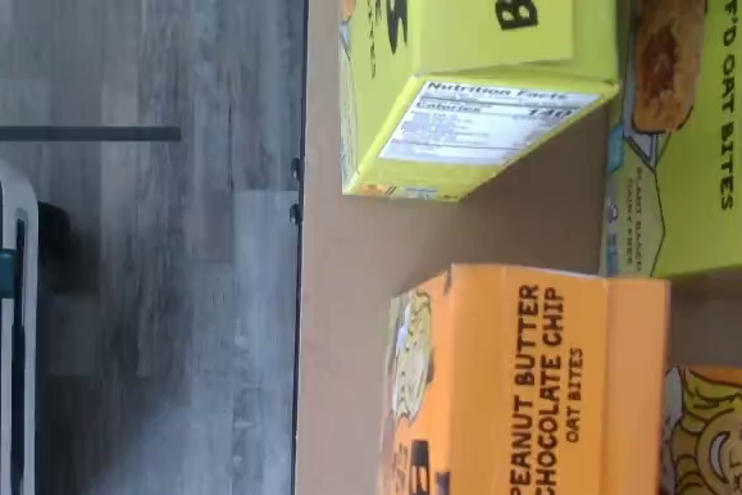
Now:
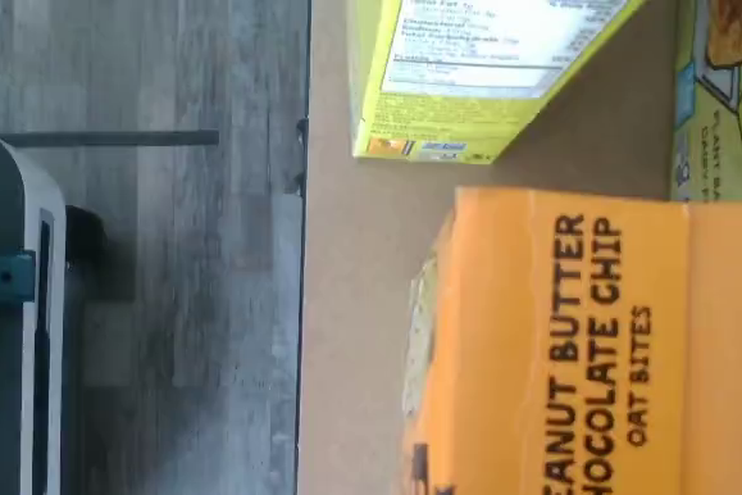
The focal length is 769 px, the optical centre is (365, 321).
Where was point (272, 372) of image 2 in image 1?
[234, 362]
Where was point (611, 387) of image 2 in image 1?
[556, 403]
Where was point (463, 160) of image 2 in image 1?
[434, 199]
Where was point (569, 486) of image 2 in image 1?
[527, 470]
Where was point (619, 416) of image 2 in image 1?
[561, 422]
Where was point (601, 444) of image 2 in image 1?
[549, 441]
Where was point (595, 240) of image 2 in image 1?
[545, 303]
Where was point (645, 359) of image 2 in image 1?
[578, 384]
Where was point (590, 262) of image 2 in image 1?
[542, 317]
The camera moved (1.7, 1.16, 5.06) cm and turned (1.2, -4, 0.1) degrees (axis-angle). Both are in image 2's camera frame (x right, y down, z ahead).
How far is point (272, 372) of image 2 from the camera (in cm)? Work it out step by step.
Match in image 1: (234, 362)
Lens distortion: small
Without the rotation = (234, 362) rotated by (-1.2, 4, -0.1) degrees = (289, 378)
Parallax in x = 289 − 272 = 17 px
Pixels from centre = 289 − 365 = -76 px
Depth = (focal length × move right − pixels from centre × move ahead) / parallax = (769 × 1.7 − (-76) × 5.06) / 17 = (1307.3 − (-384.56)) / 17 = 1691.86 / 17 = 99.5 cm
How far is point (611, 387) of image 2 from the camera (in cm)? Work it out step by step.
Match in image 1: (556, 403)
Lens distortion: small
Without the rotation = (556, 403) rotated by (-1.2, 4, -0.1) degrees = (615, 421)
Parallax in y = 421 − 387 = 34 px
Pixels from centre = 421 − 321 = 100 px
Depth = (focal length × move down − pixels from centre × move ahead) / parallax = (769 × 1.16 − 100 × 5.06) / 34 = (892.04 − 506) / 34 = 386.04 / 34 = 11.4 cm
